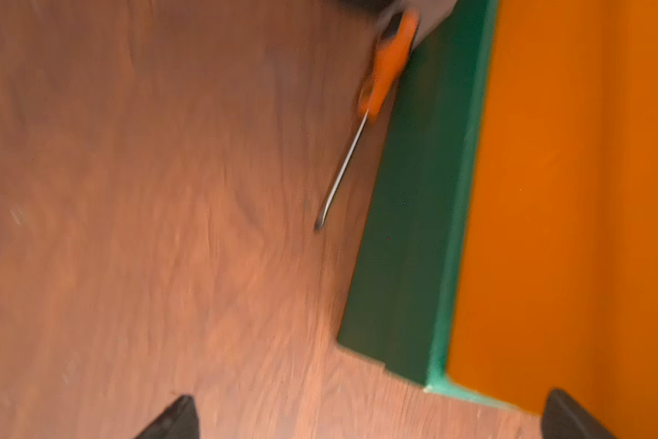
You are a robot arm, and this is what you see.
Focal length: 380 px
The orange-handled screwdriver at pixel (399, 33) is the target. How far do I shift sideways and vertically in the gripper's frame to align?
Move 21 mm right and 53 mm up.
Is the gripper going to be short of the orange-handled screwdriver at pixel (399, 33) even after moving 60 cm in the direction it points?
no
